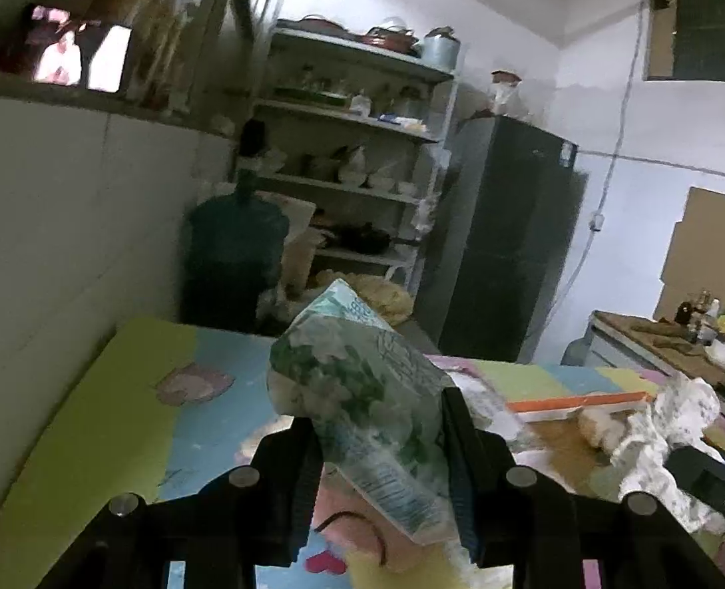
Q: Is it the fridge near column 508, row 240 or the green-and-white soft plastic pack near column 368, row 401 that's closer to the camera?
A: green-and-white soft plastic pack
Q: Where along the depth axis is point column 477, row 466, counting from the camera? Report lengths in meters. Digits only.
A: 0.08
Q: What's the depth to the colourful foam mat near column 124, row 428? Report lengths in meters. Digits only.
A: 0.30
Q: How far off is point column 372, row 460 from whoever took this picture? Report lengths in meters. Digits only.
A: 0.10
